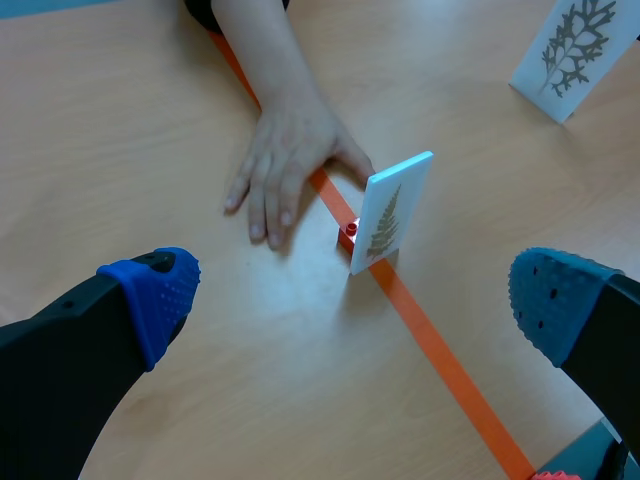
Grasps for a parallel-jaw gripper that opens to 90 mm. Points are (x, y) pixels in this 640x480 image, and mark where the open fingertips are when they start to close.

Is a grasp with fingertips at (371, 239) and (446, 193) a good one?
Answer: No

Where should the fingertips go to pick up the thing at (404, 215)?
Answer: [[347, 219], [437, 176]]

